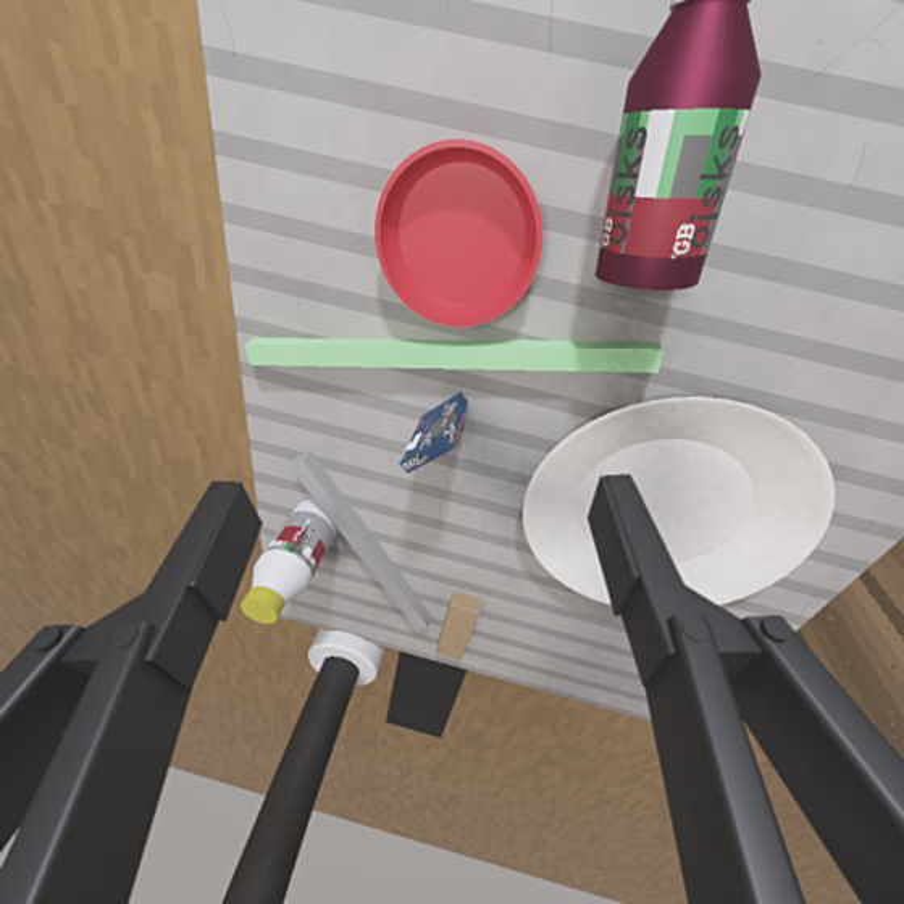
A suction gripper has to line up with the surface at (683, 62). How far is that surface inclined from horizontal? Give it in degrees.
37
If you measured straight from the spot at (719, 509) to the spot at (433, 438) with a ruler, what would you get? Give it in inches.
9
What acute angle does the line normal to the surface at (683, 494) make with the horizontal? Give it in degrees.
90
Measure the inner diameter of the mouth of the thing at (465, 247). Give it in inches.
4
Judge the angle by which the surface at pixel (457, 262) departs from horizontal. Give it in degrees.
0
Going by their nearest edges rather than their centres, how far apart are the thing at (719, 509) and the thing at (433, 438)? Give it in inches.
3
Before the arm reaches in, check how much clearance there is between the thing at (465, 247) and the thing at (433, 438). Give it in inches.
2
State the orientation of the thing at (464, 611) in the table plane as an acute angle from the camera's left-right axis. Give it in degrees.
79
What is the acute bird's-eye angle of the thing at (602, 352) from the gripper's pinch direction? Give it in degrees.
2
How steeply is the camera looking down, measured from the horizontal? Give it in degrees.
54
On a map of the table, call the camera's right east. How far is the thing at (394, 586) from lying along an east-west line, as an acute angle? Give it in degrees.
64
